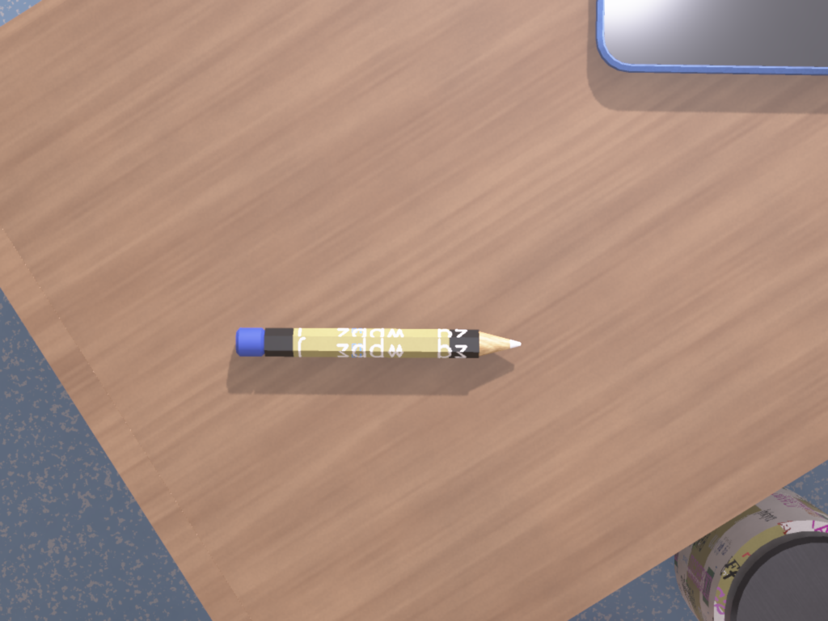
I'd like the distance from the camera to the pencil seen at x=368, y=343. 21.4 inches.
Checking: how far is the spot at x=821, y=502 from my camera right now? That's 29.6 inches.
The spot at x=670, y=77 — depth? 21.6 inches from the camera.
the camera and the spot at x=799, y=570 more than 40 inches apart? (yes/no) no
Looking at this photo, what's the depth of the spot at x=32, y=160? Looks like 21.7 inches.
